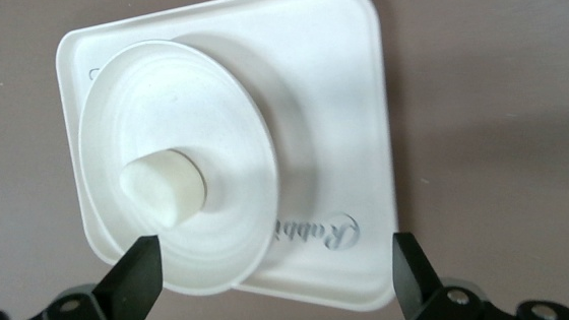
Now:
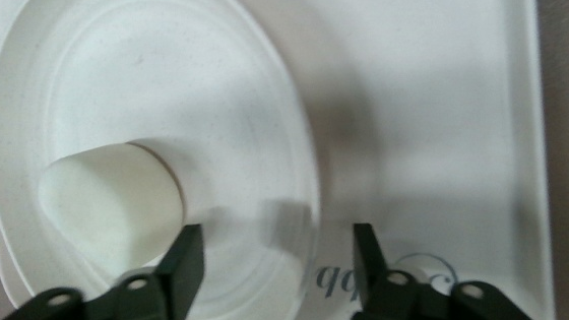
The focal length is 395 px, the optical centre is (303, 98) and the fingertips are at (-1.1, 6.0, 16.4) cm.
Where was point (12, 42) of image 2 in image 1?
[95, 88]
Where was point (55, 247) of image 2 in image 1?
[123, 214]
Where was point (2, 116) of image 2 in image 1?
[88, 132]
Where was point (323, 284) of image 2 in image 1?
[288, 233]
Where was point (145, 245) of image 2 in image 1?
[185, 209]
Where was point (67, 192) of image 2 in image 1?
[139, 180]
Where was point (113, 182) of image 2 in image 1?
[164, 175]
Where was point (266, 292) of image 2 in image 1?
[253, 236]
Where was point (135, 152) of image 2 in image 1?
[175, 156]
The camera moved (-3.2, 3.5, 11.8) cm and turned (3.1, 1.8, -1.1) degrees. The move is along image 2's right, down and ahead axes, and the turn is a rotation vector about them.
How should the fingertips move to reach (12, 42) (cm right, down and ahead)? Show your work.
In image 1: (95, 88)
Lens distortion: small
With the camera's turn undone = (95, 88) rotated by (-3.1, -1.8, 1.1) degrees = (79, 105)
Parallax in x = 79 - 12 = 67 px
Pixels from centre = 79 - 303 = -224 px
Depth = (focal length * move right - pixels from centre * move ahead) / parallax = (395 * (-3.2) - (-224) * 11.8) / 67 = (-1264 - (-2643.2)) / 67 = 1379.2 / 67 = 20.6 cm
Right of the camera: about -15.4 cm
Down from the camera: about -3.0 cm
From the fingertips = (right, down, depth) - fingertips = (-15.4, -3.0, 20.6) - (-1.1, 6.0, 16.4) = (-14.3, -9.0, 4.2) cm
Between the fingers? no
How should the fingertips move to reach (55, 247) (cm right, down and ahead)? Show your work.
In image 1: (123, 214)
Lens distortion: small
With the camera's turn undone = (123, 214) rotated by (-3.1, -1.8, 1.1) degrees = (102, 236)
Parallax in x = 102 - 55 = 47 px
Pixels from centre = 102 - 303 = -201 px
Depth = (focal length * move right - pixels from centre * move ahead) / parallax = (395 * (-3.2) - (-201) * 11.8) / 47 = (-1264 - (-2371.8)) / 47 = 1107.8 / 47 = 23.6 cm
Right of the camera: about -15.0 cm
Down from the camera: about 9.1 cm
From the fingertips = (right, down, depth) - fingertips = (-15.0, 9.1, 23.6) - (-1.1, 6.0, 16.4) = (-13.9, 3.1, 7.2) cm
Between the fingers? no
